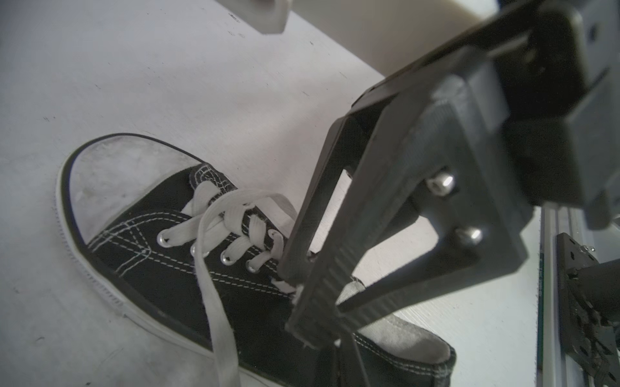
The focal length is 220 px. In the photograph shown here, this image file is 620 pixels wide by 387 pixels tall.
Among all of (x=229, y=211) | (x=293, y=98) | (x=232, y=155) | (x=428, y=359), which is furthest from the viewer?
(x=293, y=98)

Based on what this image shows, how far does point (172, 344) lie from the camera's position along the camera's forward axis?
12.7cm

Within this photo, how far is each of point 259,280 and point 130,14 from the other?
0.324m

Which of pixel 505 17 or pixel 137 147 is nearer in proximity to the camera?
pixel 505 17

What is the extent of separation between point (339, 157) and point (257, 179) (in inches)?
4.50

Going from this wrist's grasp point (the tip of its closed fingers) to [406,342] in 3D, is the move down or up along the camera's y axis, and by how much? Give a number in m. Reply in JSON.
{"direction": "down", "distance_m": 0.023}

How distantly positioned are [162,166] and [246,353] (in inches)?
4.97

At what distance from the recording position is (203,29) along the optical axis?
27.7cm

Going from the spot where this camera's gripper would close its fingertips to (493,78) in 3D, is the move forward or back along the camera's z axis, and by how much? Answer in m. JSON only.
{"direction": "back", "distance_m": 0.040}

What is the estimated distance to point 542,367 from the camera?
0.691 feet

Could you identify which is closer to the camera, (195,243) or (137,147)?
(195,243)

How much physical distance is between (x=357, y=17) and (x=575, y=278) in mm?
386

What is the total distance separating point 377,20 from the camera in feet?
0.251

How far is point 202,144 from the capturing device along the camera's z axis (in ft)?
0.641

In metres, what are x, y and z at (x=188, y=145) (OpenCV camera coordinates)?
(-0.120, -0.048, 0.190)

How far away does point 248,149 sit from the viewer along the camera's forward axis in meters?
0.209

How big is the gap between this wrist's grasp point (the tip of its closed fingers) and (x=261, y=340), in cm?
5.2

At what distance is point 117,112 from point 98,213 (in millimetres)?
102

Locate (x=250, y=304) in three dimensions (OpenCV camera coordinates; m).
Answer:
(-0.045, 0.057, 0.132)

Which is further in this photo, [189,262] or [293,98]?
[293,98]

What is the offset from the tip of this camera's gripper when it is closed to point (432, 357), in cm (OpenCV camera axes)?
(5.8, 2.7, 2.2)

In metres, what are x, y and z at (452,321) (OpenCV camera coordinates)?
(0.118, 0.101, 0.201)

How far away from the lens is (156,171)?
14.8 centimetres

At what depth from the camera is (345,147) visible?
105 mm

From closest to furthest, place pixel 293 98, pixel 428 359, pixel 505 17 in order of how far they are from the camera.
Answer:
pixel 505 17 → pixel 428 359 → pixel 293 98

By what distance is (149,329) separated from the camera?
0.123m
